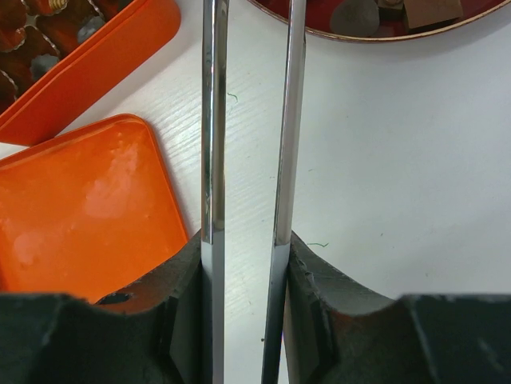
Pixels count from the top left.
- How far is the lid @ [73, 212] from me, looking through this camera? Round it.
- 12 inches
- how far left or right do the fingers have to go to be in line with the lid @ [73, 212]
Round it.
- 6 inches left
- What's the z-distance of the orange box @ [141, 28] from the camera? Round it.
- 10 inches
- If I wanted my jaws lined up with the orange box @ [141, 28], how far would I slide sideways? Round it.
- 3 inches left
